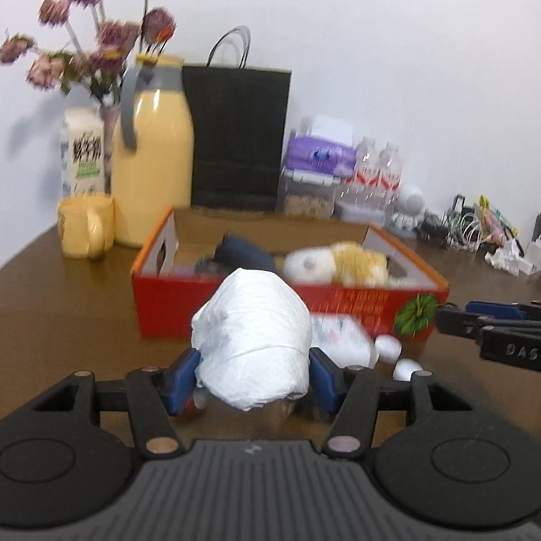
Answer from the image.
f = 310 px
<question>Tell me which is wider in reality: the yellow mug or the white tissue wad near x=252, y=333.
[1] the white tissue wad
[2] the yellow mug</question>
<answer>[2]</answer>
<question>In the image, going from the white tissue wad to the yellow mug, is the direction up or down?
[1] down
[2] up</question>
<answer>[2]</answer>
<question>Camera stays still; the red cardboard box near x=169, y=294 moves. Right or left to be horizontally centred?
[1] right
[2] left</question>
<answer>[1]</answer>
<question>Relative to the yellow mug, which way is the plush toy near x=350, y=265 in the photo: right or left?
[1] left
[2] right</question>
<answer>[2]</answer>
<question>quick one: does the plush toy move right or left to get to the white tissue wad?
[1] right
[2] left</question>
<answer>[2]</answer>
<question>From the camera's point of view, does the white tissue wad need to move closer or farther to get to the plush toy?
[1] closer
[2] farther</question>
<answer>[2]</answer>
